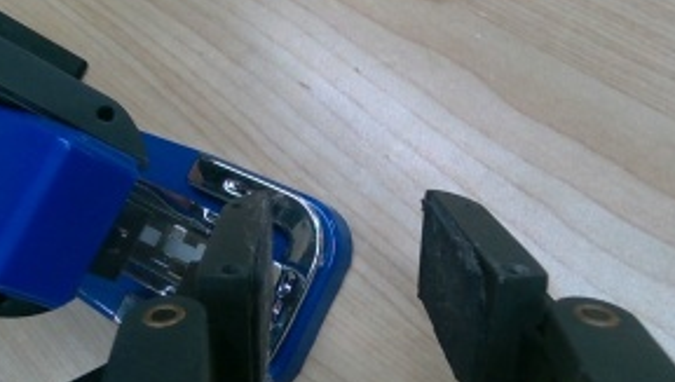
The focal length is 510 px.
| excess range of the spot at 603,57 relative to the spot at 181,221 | 3 centimeters. |
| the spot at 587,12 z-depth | 15 centimeters. |
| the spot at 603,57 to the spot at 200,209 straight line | 12 centimeters. |
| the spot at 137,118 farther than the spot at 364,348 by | 4 centimeters. |
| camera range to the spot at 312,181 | 15 centimeters. |
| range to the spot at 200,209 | 13 centimeters. |
